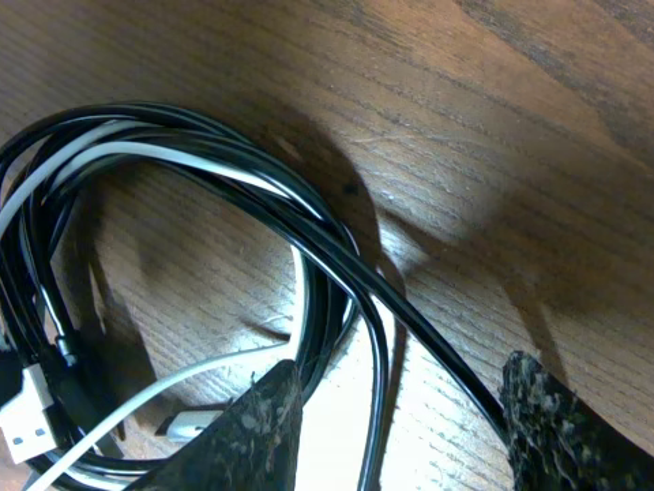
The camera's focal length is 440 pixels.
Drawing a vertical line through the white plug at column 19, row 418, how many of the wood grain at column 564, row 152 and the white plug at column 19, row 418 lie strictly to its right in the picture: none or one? one
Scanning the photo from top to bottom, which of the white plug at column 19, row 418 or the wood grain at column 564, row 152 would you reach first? the wood grain
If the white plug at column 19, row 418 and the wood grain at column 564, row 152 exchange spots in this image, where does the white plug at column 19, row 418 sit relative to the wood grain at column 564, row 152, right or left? right
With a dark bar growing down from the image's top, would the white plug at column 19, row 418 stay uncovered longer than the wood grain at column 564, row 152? yes
